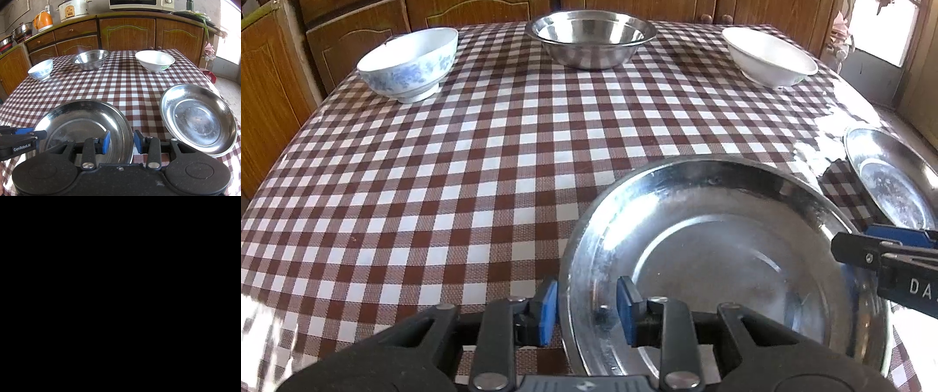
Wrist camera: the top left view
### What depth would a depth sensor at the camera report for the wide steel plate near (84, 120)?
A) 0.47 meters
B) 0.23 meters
B

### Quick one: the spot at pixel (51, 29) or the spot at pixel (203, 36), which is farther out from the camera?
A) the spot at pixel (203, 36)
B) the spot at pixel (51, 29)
B

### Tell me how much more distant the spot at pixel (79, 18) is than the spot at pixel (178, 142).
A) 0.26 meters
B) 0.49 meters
B

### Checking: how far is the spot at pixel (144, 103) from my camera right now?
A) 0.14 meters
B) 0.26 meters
B

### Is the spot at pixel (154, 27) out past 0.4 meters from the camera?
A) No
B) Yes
B

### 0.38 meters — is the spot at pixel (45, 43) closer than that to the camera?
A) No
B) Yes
A

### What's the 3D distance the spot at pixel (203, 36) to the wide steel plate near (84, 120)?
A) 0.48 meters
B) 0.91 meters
B

